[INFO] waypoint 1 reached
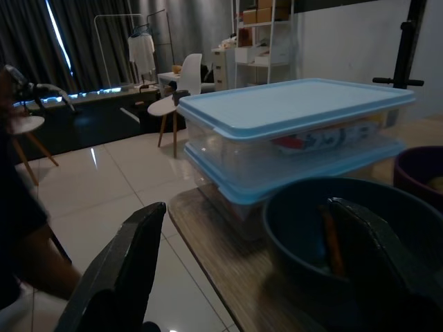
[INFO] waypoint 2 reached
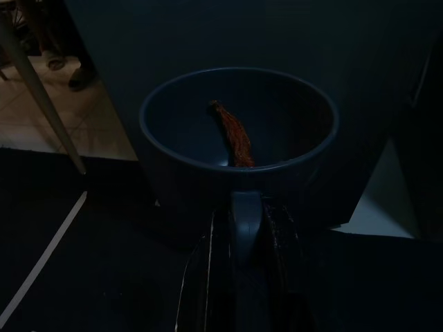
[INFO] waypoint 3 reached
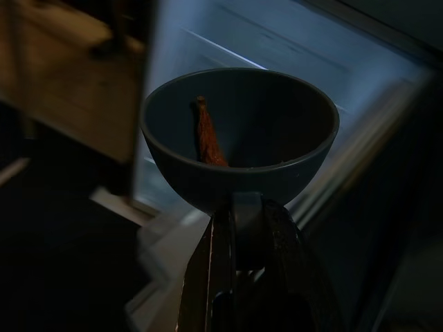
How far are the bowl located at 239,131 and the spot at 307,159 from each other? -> About 0.079 m apart.
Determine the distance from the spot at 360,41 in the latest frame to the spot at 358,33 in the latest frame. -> About 0.013 m, straight-line.
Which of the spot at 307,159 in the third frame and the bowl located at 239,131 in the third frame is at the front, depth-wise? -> That's the spot at 307,159 in the third frame.
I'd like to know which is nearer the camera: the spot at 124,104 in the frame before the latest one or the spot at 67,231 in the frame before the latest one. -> The nearer one is the spot at 124,104 in the frame before the latest one.
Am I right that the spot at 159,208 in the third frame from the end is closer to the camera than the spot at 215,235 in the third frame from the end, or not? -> Yes
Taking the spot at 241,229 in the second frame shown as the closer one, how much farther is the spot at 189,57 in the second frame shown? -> My estimate is 0.373 m.
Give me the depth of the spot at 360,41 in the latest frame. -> Depth: 0.422 m.
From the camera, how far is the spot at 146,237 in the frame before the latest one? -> 0.891 m from the camera.
